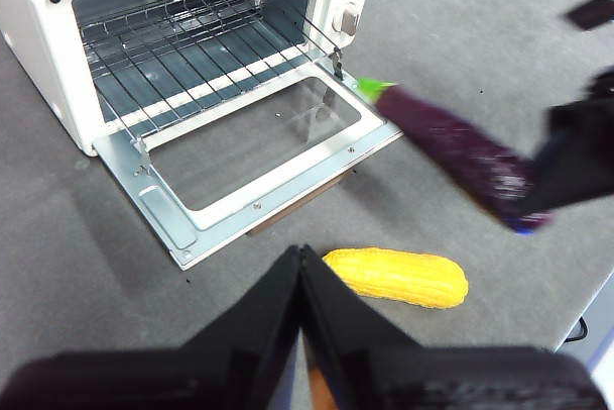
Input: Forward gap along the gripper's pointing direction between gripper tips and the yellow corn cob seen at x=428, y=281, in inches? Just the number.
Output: 9.3
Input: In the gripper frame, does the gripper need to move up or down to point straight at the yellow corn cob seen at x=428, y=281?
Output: down
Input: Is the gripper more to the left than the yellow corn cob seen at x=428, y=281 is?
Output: Yes
